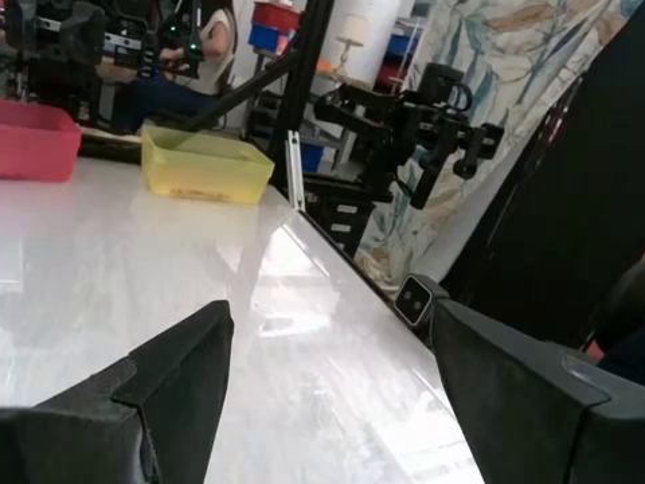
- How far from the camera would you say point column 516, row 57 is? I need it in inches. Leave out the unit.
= 77.5
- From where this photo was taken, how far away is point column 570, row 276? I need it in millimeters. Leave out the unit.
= 1839
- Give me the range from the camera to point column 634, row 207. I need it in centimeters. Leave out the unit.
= 167.5
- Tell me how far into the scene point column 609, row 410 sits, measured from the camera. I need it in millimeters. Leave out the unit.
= 59
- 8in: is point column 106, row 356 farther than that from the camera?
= Yes
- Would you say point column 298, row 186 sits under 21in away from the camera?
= No
